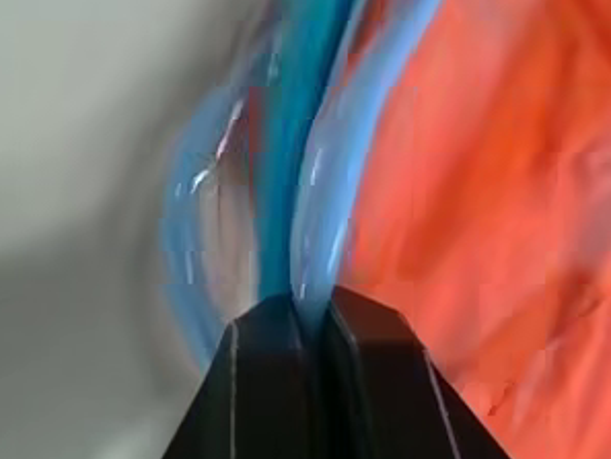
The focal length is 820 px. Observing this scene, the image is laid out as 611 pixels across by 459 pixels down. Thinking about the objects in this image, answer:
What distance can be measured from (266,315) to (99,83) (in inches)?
1.90

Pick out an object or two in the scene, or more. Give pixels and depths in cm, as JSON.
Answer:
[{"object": "blue edging", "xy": [344, 106], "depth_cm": 11.4}, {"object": "cloth", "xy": [568, 233], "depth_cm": 16.1}]

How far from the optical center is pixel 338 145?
0.110 meters

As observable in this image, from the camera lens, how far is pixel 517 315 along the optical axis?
0.146m

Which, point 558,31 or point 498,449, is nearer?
point 498,449

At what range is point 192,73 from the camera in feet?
0.409

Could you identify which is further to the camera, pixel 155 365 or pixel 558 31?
pixel 558 31

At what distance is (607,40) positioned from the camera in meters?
0.185

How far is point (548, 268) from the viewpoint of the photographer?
154mm

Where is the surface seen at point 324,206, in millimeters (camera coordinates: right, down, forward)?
(2, -3, 104)

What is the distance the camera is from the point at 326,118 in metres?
0.114

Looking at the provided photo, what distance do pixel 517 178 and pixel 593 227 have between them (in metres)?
0.025

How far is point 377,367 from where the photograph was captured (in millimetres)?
74

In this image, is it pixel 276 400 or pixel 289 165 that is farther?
pixel 289 165

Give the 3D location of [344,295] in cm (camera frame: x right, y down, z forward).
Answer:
(0.4, 0.8, 9.5)

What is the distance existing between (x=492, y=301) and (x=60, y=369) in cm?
7.4

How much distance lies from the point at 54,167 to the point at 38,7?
22 mm

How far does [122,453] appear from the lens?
11.1 centimetres
